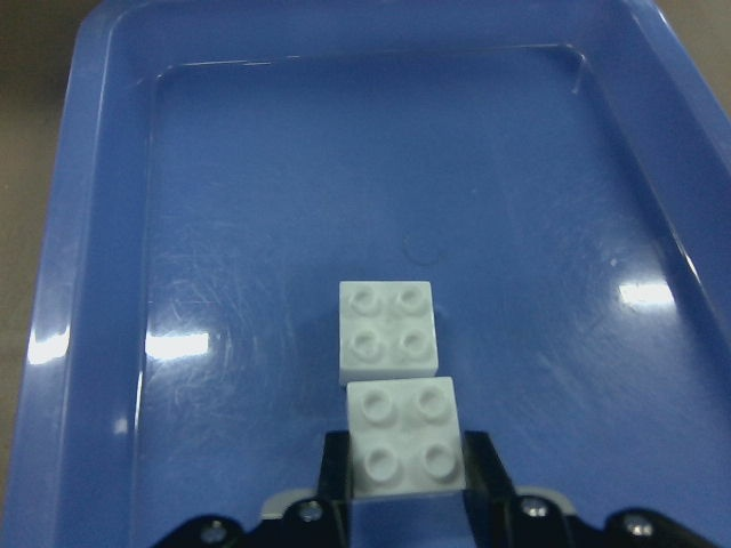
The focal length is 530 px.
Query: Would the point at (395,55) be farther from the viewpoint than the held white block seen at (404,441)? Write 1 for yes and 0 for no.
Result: 1
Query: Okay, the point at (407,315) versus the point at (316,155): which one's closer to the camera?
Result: The point at (407,315).
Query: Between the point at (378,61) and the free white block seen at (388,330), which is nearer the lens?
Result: The free white block seen at (388,330).
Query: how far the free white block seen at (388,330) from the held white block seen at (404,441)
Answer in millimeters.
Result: Approximately 40 millimeters.
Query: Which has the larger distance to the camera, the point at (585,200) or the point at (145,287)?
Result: The point at (585,200).
